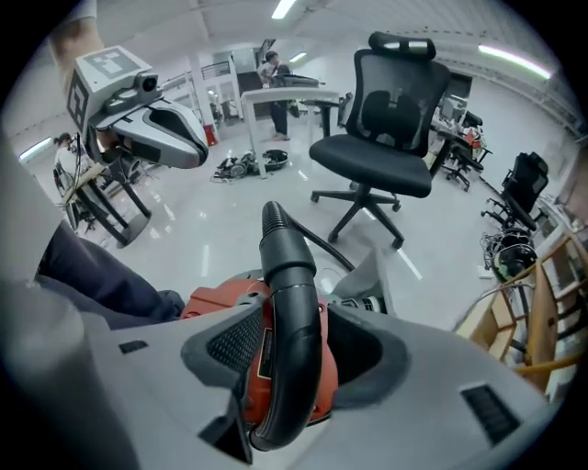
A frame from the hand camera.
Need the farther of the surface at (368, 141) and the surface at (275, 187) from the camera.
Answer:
The surface at (275, 187) is the more distant one.
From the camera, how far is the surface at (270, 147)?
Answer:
About 195 cm.
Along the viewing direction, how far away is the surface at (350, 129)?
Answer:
Close to 67 cm.
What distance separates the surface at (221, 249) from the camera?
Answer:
It's about 78 cm away.
